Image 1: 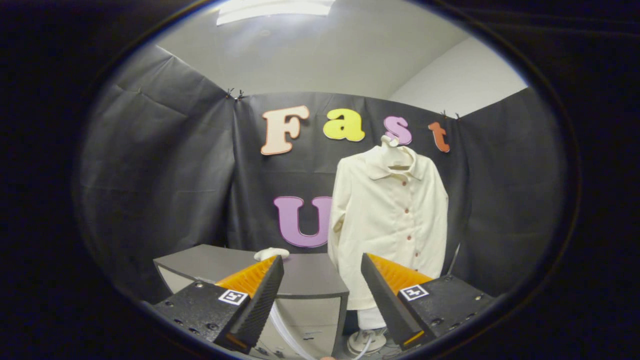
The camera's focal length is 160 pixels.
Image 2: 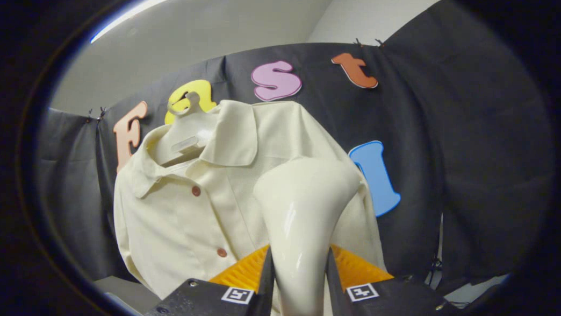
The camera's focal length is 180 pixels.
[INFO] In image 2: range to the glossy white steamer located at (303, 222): 11.2 cm.
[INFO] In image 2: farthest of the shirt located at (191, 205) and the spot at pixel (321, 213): The shirt located at (191, 205).
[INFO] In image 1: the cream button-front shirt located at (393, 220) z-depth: 44.6 cm.
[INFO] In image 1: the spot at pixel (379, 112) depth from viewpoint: 89.9 cm.
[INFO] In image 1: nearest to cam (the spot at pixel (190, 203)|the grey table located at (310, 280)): The grey table located at (310, 280).
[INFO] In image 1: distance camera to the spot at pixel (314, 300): 26.1 cm.
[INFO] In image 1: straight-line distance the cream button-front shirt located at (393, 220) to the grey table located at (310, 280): 30.0 cm.
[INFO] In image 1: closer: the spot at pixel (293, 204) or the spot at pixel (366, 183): The spot at pixel (366, 183).
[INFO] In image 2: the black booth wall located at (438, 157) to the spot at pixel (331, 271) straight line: 79.4 cm.
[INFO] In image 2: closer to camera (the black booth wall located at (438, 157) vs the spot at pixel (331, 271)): The spot at pixel (331, 271).
